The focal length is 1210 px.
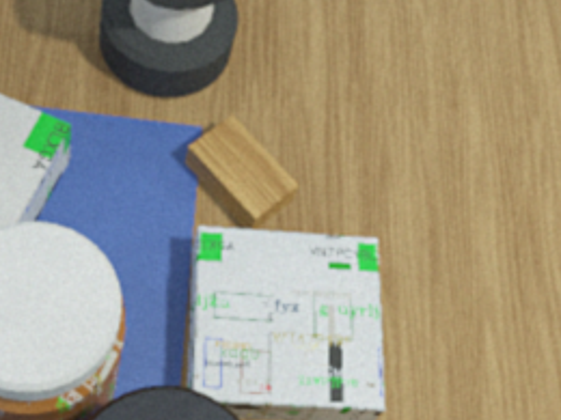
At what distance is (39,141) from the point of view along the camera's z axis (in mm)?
563

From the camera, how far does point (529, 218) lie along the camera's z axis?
63.6cm

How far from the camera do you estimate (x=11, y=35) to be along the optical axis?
62.9cm

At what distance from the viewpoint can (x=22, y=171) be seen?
1.821 ft

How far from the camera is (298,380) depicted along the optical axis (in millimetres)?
548

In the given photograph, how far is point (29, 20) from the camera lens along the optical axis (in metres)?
0.634

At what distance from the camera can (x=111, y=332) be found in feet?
1.350
